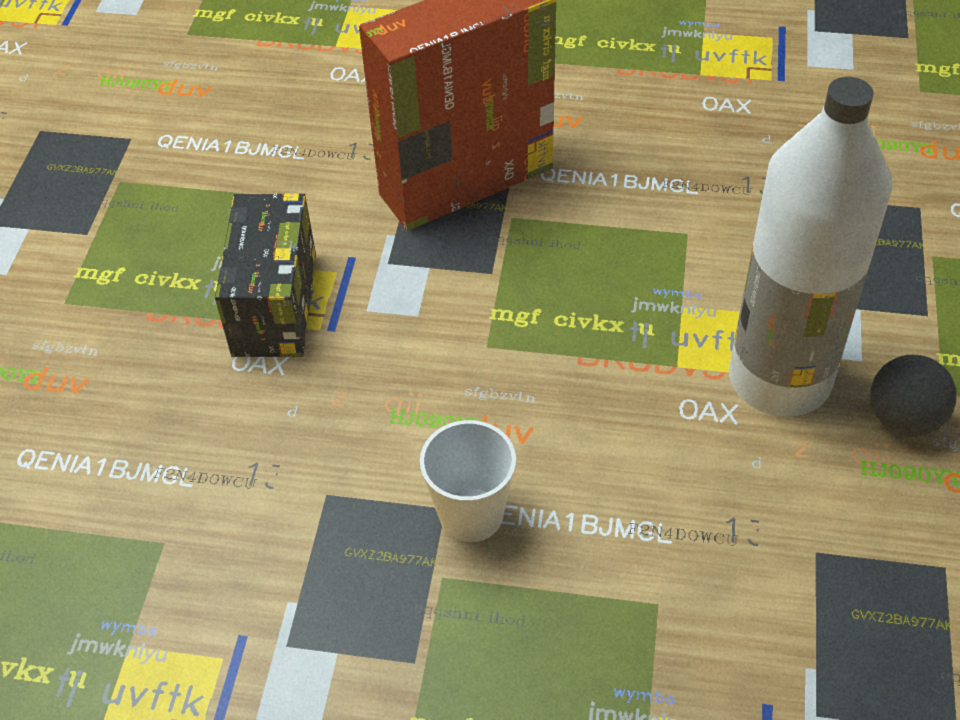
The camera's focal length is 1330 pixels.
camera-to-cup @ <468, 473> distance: 1053 mm
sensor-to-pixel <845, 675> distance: 962 mm
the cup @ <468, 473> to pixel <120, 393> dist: 318 mm
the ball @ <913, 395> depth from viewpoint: 1043 mm
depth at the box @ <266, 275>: 1112 mm
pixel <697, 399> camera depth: 1119 mm
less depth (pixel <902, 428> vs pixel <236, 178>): pixel <902, 428>
